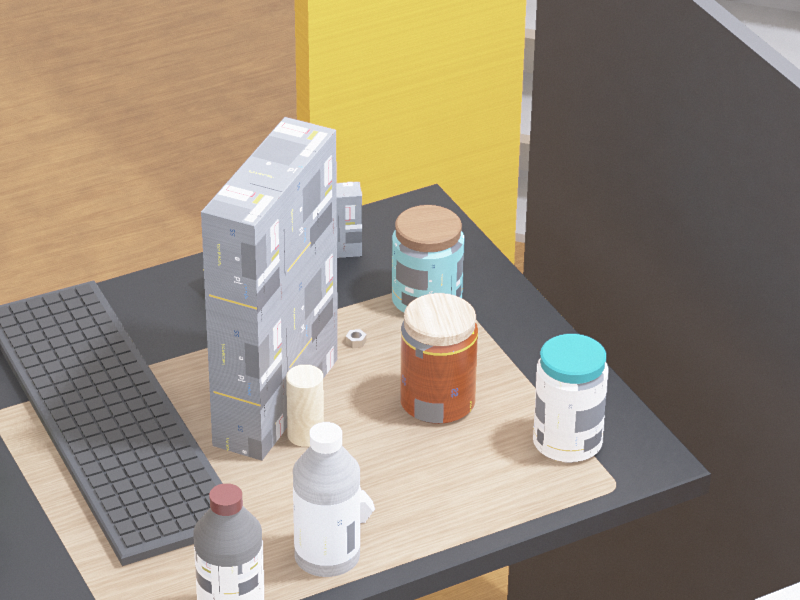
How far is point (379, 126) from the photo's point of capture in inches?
147.46

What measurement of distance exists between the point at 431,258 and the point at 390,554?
0.383m

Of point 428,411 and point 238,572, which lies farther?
point 428,411

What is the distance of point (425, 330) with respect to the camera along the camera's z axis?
247.5 cm

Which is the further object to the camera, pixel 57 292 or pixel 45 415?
pixel 57 292

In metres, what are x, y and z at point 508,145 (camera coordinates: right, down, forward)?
(0.173, -0.246, 3.896)

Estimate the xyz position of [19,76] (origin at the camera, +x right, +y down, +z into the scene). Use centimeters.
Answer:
(-70.0, -41.1, 450.7)

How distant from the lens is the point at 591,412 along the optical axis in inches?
96.64

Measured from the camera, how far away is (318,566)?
2351mm

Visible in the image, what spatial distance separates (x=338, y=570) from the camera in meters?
2.356

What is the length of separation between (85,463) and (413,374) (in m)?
0.345

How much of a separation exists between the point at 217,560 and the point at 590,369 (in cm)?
43.8

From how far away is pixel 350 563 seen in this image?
2361 millimetres

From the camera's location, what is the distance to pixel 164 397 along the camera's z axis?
2.550m

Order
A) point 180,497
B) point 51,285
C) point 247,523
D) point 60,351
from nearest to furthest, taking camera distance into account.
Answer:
point 247,523, point 180,497, point 60,351, point 51,285

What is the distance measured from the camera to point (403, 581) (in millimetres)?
2355

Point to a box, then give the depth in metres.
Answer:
(270, 282), 2.388 metres

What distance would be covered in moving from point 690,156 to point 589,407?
1.079 ft
